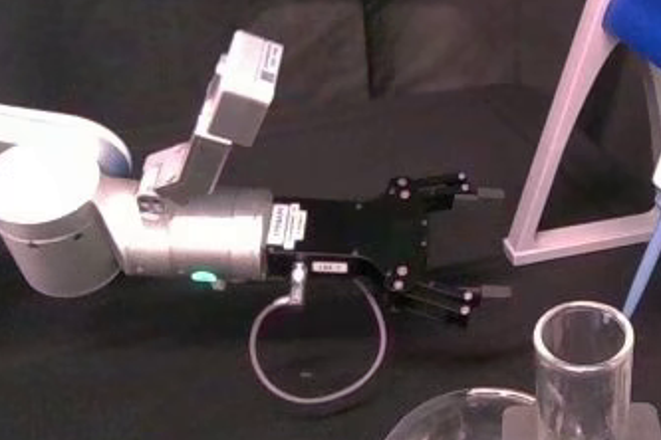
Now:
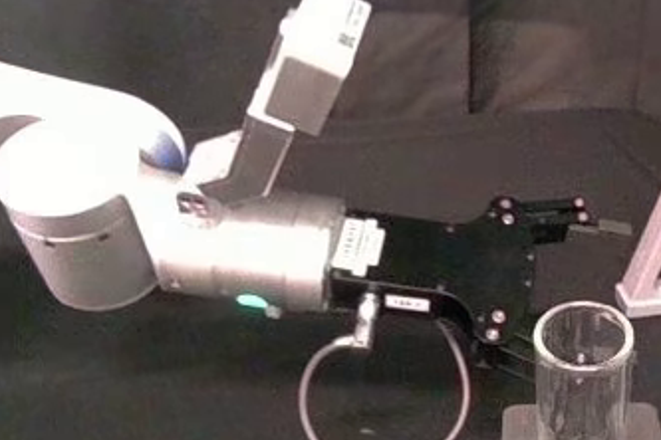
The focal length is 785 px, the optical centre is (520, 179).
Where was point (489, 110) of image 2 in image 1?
[388, 93]
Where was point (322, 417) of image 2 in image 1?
[270, 363]
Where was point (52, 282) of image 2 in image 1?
[33, 276]
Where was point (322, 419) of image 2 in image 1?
[270, 364]
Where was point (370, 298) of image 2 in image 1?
[299, 266]
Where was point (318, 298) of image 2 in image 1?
[258, 269]
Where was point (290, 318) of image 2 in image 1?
[234, 287]
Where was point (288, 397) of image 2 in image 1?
[239, 349]
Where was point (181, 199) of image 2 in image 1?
[141, 200]
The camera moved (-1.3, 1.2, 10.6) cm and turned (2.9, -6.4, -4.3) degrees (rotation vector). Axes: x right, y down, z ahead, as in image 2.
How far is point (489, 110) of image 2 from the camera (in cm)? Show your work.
In image 1: (388, 93)
Lens distortion: small
Corrected for the turn = (388, 93) rotated by (-2.9, 6.4, 4.3) degrees = (482, 128)
Parallax in y = 128 - 110 = 18 px
Pixels from centre = 128 - 179 = -51 px
Depth = (focal length * move down - pixels from centre * move ahead) / parallax = (785 * 1.2 - (-51) * 10.6) / 18 = (942 - (-540.6)) / 18 = 1482.6 / 18 = 82.4 cm
